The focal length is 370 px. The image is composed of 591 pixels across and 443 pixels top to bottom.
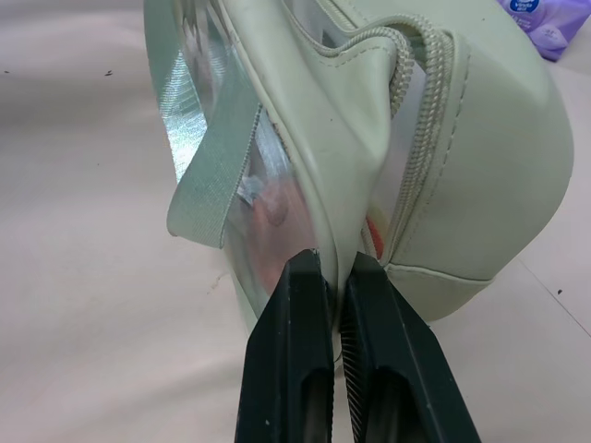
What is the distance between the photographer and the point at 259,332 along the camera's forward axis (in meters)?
0.068

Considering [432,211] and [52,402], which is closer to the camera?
[432,211]

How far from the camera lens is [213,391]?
0.175 meters

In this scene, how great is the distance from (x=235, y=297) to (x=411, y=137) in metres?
0.148

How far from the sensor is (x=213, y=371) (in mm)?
181

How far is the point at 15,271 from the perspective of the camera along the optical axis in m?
0.200

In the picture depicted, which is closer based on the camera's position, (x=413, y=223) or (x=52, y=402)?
(x=413, y=223)

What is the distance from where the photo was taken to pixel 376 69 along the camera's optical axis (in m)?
0.082

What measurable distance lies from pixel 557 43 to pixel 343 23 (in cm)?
42.1

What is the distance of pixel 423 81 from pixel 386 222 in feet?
0.117

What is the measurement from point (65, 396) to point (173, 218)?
0.100 meters

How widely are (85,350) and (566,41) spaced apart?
51.1 cm

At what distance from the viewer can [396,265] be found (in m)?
0.107

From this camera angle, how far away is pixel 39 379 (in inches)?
6.72

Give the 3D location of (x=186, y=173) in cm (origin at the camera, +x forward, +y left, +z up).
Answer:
(14.5, 4.1, 1.9)

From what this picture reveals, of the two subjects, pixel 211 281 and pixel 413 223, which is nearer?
pixel 413 223

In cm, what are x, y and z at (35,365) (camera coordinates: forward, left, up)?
(17.4, 12.4, -7.0)

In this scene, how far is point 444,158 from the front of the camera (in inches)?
3.27

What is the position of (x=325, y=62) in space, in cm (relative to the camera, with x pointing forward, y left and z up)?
(9.1, -0.9, 4.0)

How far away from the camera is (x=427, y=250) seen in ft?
0.344

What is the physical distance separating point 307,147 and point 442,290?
7.5 cm

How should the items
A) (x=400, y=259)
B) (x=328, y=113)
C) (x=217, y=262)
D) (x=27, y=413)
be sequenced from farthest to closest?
(x=217, y=262), (x=27, y=413), (x=400, y=259), (x=328, y=113)

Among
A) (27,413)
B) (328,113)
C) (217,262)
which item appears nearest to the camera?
(328,113)
